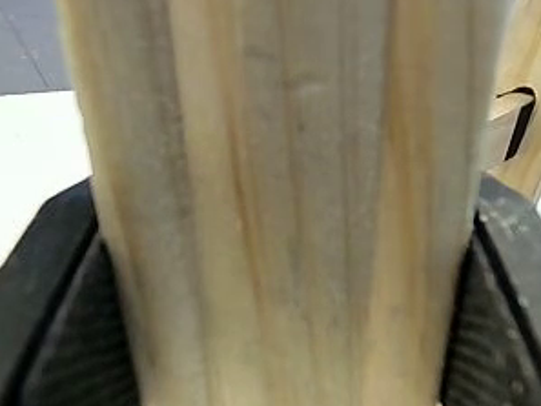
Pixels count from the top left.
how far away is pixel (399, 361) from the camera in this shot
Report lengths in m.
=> 0.075 metres
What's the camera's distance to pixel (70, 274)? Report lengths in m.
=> 0.061 metres
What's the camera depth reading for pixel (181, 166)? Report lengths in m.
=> 0.063 metres
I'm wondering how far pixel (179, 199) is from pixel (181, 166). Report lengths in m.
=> 0.004 metres
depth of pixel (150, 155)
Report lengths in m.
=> 0.063 metres
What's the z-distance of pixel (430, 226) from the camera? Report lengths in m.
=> 0.063 metres
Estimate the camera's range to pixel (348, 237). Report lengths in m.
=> 0.067 metres
